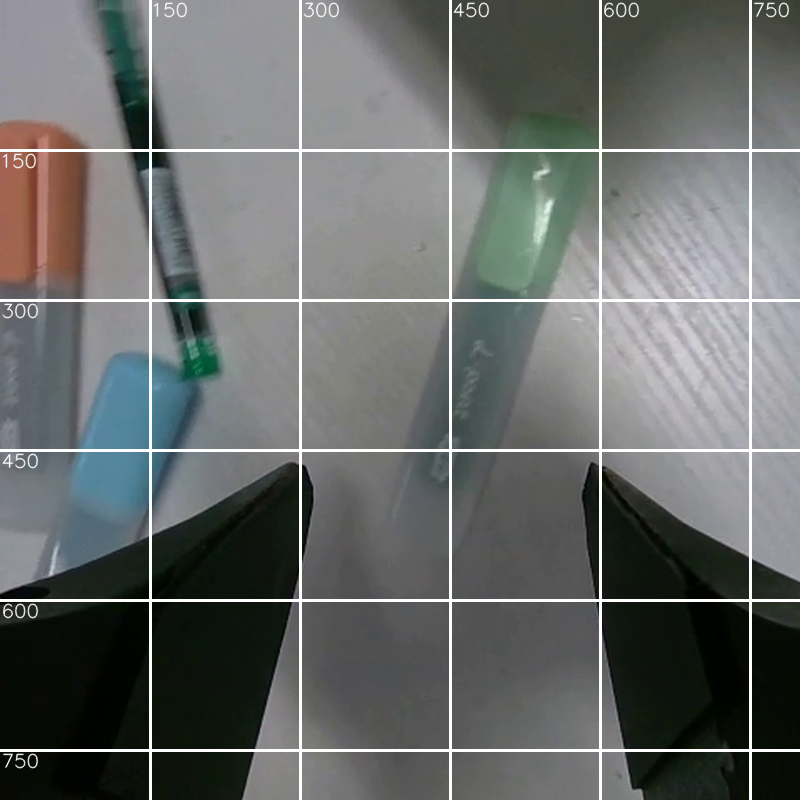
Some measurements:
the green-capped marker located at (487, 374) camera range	17 cm
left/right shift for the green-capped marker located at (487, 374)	1 cm right
